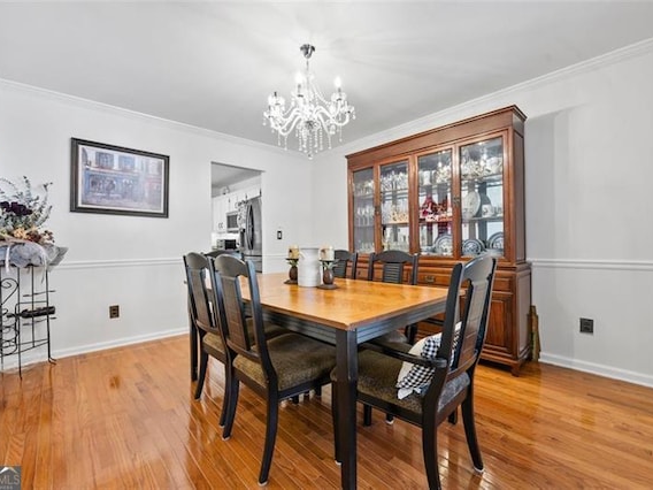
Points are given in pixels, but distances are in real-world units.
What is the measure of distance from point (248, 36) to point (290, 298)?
1.72 meters

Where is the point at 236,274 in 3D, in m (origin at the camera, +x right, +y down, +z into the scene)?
(-0.41, 0.13, 1.45)

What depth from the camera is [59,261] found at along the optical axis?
275cm

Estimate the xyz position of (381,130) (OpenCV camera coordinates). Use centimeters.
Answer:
(66, -140, 399)

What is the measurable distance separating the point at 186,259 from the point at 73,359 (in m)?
1.86

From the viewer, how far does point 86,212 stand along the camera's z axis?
3011 millimetres

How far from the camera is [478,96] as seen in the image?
3077 millimetres

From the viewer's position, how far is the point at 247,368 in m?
1.58

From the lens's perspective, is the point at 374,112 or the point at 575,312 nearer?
the point at 575,312

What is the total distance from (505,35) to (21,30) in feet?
10.2

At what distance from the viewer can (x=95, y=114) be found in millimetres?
3062

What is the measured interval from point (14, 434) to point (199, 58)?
258 cm

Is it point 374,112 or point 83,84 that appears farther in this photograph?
point 374,112

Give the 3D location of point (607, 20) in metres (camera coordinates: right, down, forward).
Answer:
(1.75, -1.40, 2.07)

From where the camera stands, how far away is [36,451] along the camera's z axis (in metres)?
1.57

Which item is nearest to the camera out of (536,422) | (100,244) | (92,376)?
(536,422)

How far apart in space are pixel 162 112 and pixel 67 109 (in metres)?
0.80

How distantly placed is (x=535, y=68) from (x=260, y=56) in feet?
7.07

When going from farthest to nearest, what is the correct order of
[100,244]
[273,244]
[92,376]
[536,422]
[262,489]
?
1. [273,244]
2. [100,244]
3. [92,376]
4. [536,422]
5. [262,489]

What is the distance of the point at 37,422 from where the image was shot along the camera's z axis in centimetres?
182

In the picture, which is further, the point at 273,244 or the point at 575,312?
the point at 273,244

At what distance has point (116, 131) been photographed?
318cm

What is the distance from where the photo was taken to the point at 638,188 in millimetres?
2384
